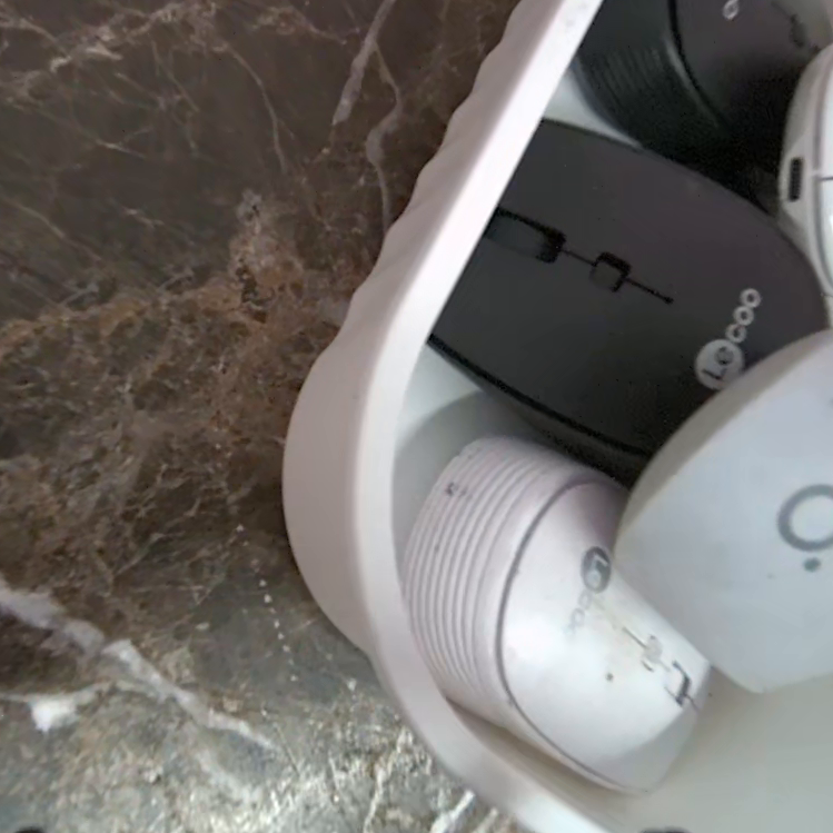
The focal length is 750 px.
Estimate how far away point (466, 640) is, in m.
0.149
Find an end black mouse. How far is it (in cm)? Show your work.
Location: (637, 284)
Endpoints: (561, 444), (709, 178)
Apparent span = √((709 − 561)² + (444 − 178)²) = 304 px
Physical span ≈ 6.2 cm
Distance from the camera = focal length × physical span ÷ apparent span = 750 × 6.2 ÷ 304 = 15.3 cm
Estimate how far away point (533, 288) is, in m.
0.155
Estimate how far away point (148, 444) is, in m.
0.150
